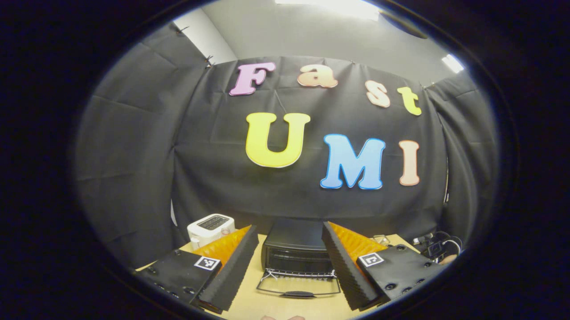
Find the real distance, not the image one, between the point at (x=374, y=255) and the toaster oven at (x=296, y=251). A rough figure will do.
around 15 inches
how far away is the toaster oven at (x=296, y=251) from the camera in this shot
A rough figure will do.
around 14 inches
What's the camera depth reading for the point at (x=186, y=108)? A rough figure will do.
around 32 inches
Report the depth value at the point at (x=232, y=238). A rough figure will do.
around 4 inches
